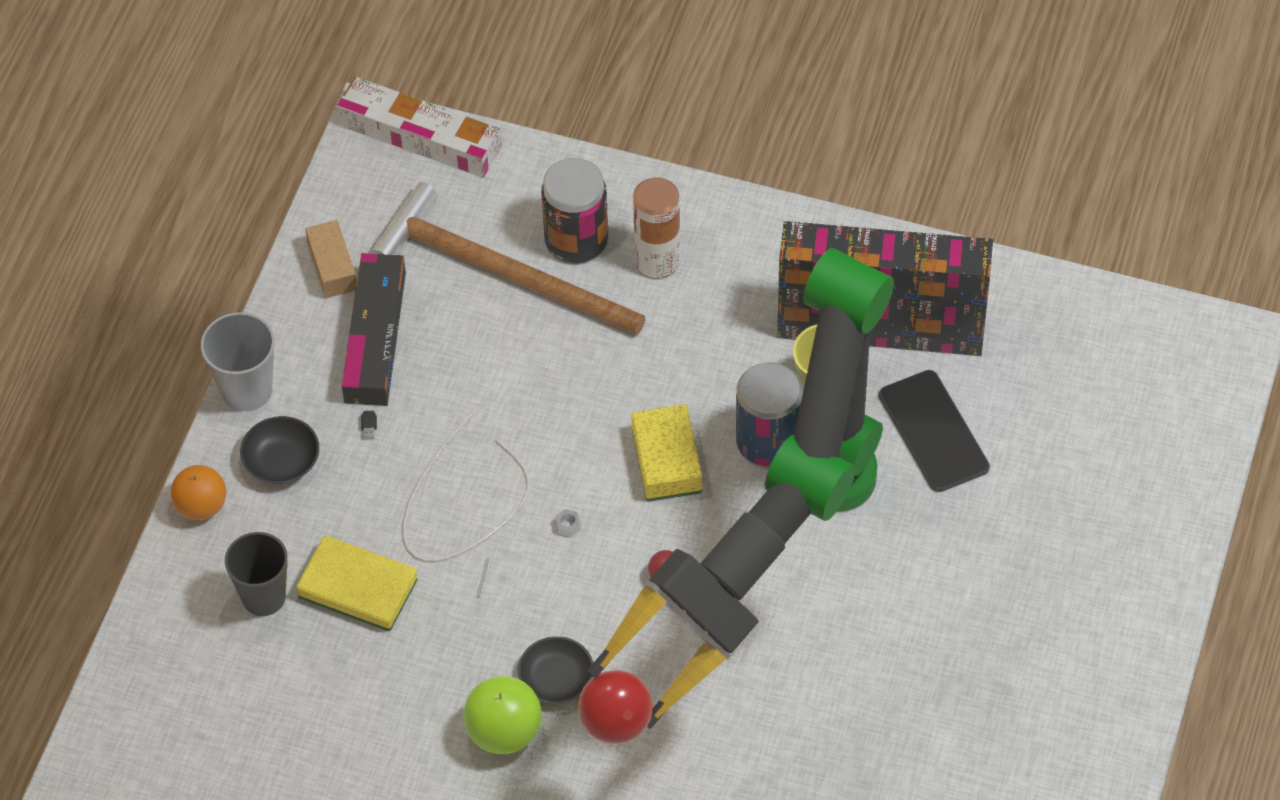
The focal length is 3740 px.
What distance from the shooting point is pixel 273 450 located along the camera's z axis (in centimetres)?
422.3

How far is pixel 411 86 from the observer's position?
5.455m

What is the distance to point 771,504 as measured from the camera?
3.846 metres

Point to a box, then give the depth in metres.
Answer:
(331, 259), 4.327 metres

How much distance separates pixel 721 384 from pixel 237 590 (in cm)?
60.9

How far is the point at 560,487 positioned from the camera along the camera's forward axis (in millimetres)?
4195

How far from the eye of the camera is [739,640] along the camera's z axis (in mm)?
3849

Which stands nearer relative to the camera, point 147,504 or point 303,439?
point 303,439

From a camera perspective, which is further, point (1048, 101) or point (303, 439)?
point (1048, 101)

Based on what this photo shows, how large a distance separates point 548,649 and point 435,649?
0.124 meters

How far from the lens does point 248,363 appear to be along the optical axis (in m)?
4.275

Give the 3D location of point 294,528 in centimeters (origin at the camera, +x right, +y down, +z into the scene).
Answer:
(-38.6, 14.4, 417.2)

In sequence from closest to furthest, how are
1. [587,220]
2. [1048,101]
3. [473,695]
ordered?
[473,695]
[587,220]
[1048,101]

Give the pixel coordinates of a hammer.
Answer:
(496, 262)

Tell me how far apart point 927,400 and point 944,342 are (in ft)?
0.242

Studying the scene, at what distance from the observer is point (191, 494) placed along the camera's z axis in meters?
4.136

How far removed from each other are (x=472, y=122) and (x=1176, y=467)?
0.926m

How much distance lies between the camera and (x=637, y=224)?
4.270 meters

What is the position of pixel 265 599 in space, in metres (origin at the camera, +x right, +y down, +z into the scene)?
(-0.408, 0.217, 4.071)
